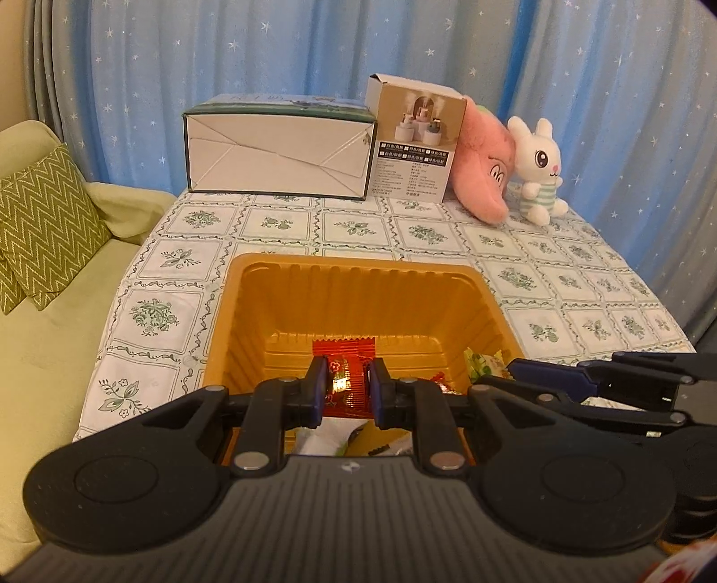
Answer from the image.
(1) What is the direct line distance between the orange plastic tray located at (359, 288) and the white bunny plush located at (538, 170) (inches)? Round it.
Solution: ~16 inches
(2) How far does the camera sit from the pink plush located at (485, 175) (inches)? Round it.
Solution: About 19 inches.
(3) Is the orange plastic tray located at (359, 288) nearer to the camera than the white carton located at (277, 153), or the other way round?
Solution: Pretty sure it's the orange plastic tray.
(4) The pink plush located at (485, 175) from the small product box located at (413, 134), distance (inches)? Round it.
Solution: I'd say 5 inches.
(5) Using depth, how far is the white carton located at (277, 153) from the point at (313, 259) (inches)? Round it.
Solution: 10 inches
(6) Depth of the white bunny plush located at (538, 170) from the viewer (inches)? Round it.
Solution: I'd say 19 inches.
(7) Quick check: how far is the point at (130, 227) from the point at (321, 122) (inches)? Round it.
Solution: They're about 31 inches apart.
